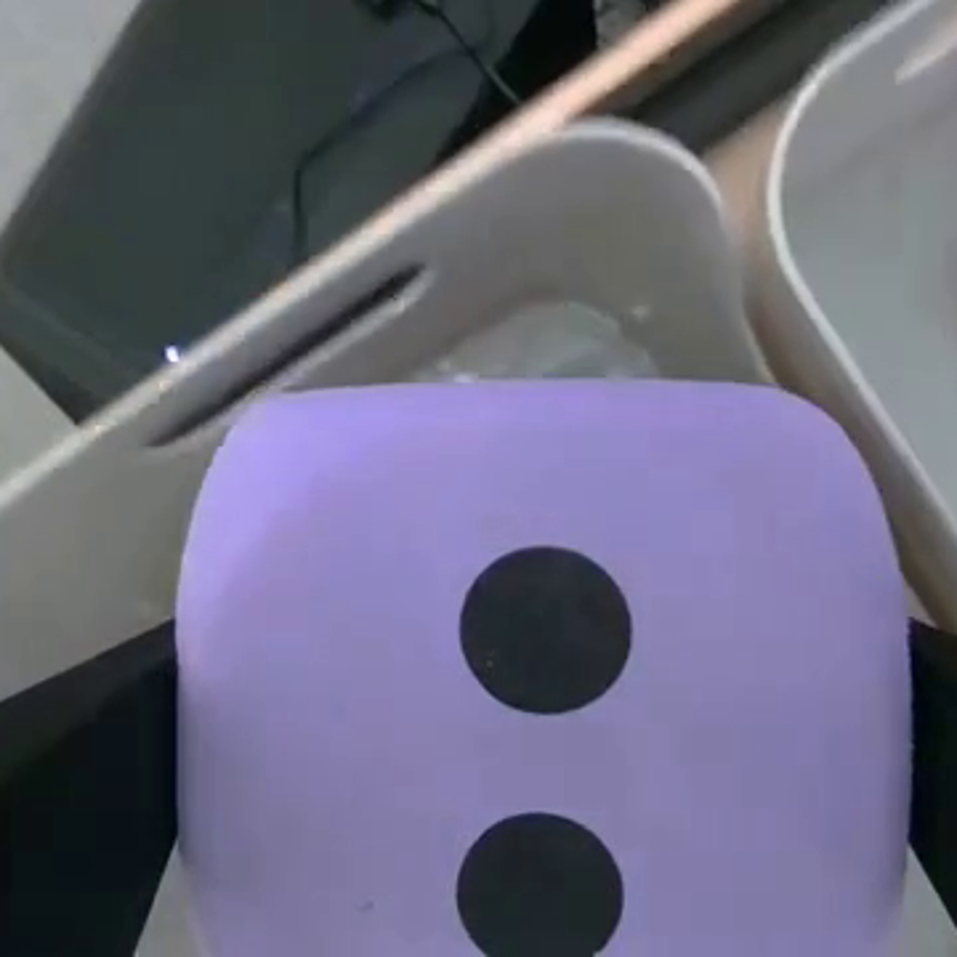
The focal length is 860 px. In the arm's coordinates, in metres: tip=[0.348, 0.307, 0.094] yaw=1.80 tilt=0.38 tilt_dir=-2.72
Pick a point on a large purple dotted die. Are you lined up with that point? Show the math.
Large purple dotted die: pixel (546, 663)
Spot straight below the gripper: (522, 637)
Error right in the image ≈ 0.001 m
Error up in the image ≈ 0.002 m
Image right, in the arm's axes = (cos(yaw), sin(yaw)) = (cos(1.80), sin(1.80)) = (-0.227, 0.974)
Image up, in the arm's axes = (-sin(yaw), cos(yaw)) = (-0.974, -0.227)
Move = error right × image right + error up × image up = 0.001 × (-0.227, 0.974) + 0.002 × (-0.974, -0.227) = (-0.002, 0.001) m
New position = tip + move = (0.348, 0.307) + (-0.002, 0.001) = (0.346, 0.308) m
Length of the move = √((-0.002)² + 0.001²) = 0.002 m
Lined up (within 0.02 m)? 0.002 < 0.02, so yes
